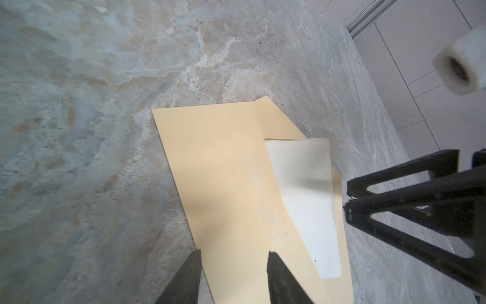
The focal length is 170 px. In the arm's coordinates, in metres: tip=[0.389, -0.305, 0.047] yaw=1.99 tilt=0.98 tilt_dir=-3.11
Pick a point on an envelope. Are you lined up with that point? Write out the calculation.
Envelope: at (213, 137)
Spot straight below the gripper: (208, 255)
Error right in the image ≈ -0.003 m
Error up in the image ≈ 0.090 m
Image right, in the arm's axes = (cos(yaw), sin(yaw)) = (cos(1.99), sin(1.99)) = (-0.407, 0.913)
Image up, in the arm's axes = (-sin(yaw), cos(yaw)) = (-0.913, -0.407)
Move = error right × image right + error up × image up = -0.003 × (-0.407, 0.913) + 0.090 × (-0.913, -0.407) = (-0.081, -0.039) m
Target = tip + move = (0.389, -0.305) + (-0.081, -0.039) = (0.308, -0.344) m
Distance to move = √((-0.081)² + (-0.039)²) = 0.090 m
Lined up (within 0.02 m)? 0.090 ≥ 0.02, so no
